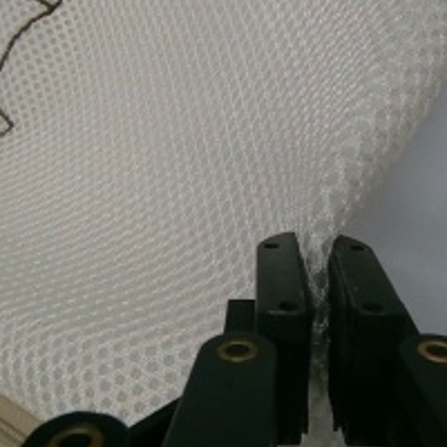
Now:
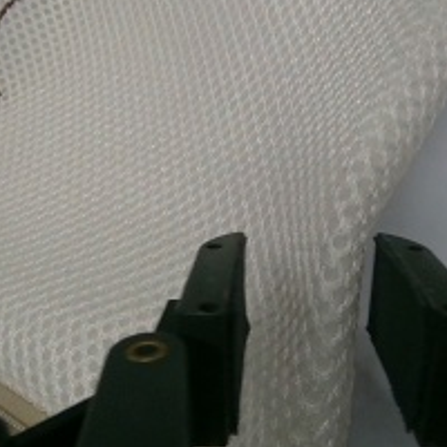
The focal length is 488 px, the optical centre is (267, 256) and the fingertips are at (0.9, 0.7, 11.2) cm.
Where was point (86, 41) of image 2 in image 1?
[91, 68]
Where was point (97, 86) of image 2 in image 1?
[103, 112]
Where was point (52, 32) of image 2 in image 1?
[59, 61]
